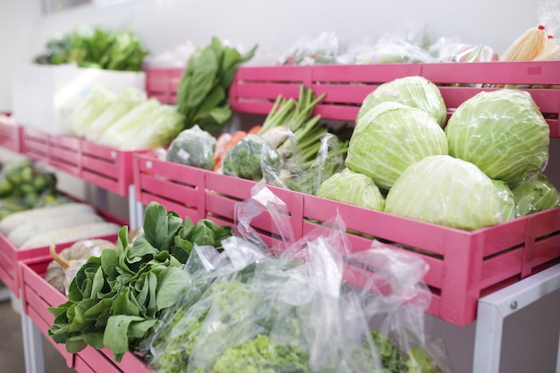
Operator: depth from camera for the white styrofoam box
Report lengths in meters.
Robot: 2.61
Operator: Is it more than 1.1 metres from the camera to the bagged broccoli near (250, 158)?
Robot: Yes.
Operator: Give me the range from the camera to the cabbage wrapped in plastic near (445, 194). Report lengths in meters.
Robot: 1.35
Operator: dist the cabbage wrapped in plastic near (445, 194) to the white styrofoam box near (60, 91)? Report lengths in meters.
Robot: 1.65
